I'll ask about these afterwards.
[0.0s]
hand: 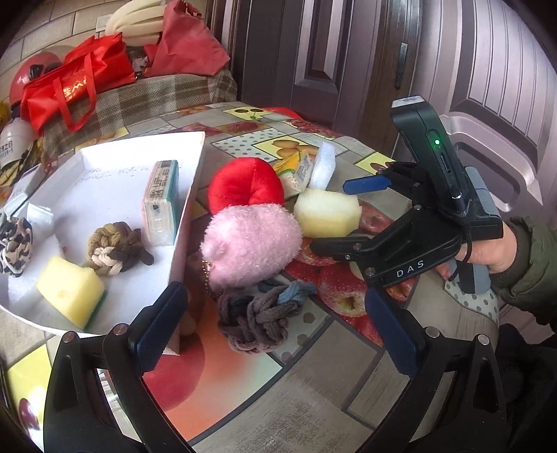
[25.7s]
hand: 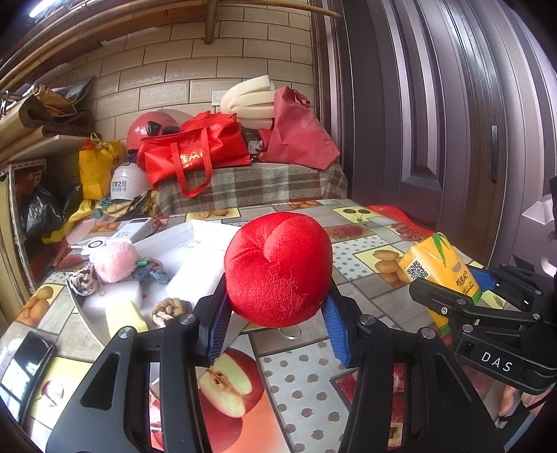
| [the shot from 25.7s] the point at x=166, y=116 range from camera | 736 millimeters |
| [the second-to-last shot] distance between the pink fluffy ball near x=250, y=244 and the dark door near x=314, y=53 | 861 millimeters |
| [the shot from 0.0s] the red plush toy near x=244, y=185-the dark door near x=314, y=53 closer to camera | the red plush toy |
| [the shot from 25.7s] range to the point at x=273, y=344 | 195 millimeters |
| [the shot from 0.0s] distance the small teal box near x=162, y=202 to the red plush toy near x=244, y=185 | 67 millimeters |
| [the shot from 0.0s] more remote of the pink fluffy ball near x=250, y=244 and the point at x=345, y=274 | the point at x=345, y=274 |
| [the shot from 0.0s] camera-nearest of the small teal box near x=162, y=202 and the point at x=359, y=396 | the point at x=359, y=396 |
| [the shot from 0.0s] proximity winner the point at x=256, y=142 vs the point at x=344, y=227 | the point at x=344, y=227 |
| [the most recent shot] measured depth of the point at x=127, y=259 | 238 millimeters |
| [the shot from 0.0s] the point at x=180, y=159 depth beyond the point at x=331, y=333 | 158 millimeters |
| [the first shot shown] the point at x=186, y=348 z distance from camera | 115 millimeters |
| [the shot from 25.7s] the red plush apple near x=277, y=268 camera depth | 89 millimeters |
